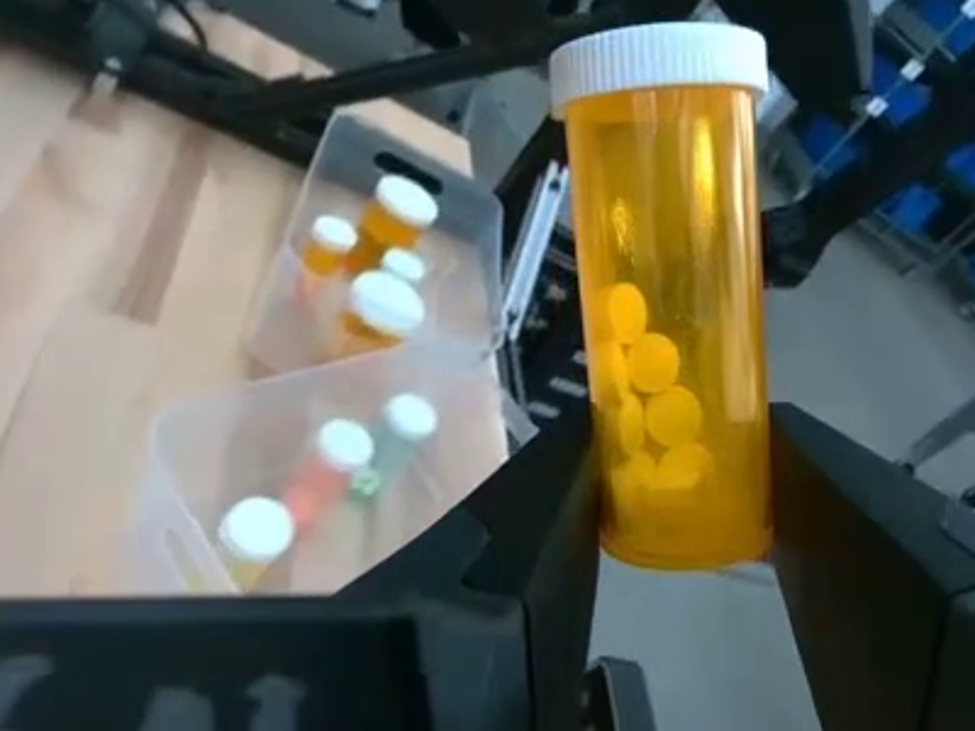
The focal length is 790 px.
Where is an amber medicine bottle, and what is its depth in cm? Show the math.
Pixel: (666, 296)
Edges: (658, 25), (664, 568)
Apparent size = sqrt((664 - 658)^2 + (568 - 25)^2) = 543 px
Real size ≈ 6.4 cm
Distance = focal length * real size / apparent size = 790 * 6.4 / 543 = 9.3 cm
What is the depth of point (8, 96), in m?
0.486
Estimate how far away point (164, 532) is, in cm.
30.7
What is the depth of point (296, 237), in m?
0.481
